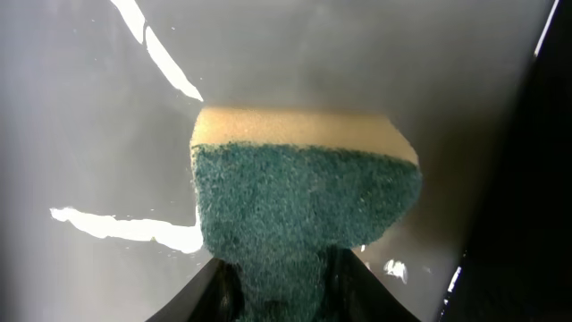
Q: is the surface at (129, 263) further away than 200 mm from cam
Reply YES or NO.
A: NO
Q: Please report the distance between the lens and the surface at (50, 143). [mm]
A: roughly 89 mm
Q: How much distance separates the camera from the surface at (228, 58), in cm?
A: roughly 8.3 cm
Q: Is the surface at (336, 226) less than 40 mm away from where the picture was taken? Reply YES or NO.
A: NO
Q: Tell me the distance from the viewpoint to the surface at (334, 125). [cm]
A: roughly 8.4 cm
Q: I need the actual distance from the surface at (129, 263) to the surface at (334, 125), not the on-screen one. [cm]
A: roughly 8.7 cm
